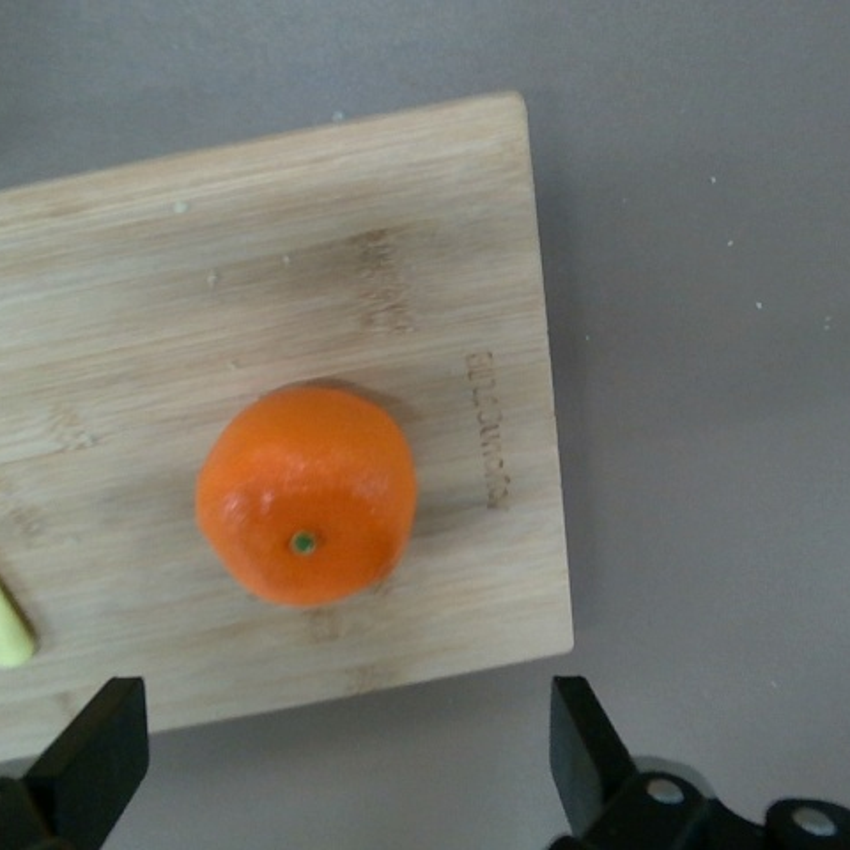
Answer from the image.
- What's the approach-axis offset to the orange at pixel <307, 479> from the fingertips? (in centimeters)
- about 4.7 cm
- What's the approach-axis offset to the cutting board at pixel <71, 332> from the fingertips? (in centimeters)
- about 8.0 cm
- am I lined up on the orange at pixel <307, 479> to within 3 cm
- nope
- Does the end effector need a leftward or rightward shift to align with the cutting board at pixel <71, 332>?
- left
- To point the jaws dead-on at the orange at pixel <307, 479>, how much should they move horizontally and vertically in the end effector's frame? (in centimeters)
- left by 1.6 cm, then up by 4.4 cm
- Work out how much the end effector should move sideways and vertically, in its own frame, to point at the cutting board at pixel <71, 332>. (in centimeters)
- left by 10.1 cm, then up by 9.0 cm
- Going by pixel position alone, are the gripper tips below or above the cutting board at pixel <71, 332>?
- below
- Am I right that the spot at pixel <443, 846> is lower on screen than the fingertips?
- yep
